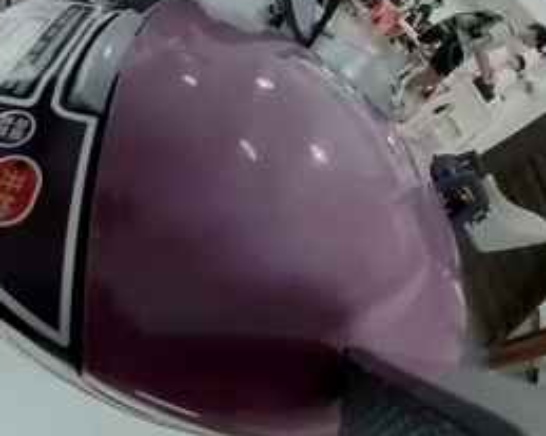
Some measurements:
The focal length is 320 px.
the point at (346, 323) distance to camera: 11 cm
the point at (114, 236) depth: 8 cm
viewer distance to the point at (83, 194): 8 cm
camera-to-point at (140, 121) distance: 9 cm
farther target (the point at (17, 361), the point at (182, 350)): the point at (17, 361)
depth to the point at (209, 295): 9 cm
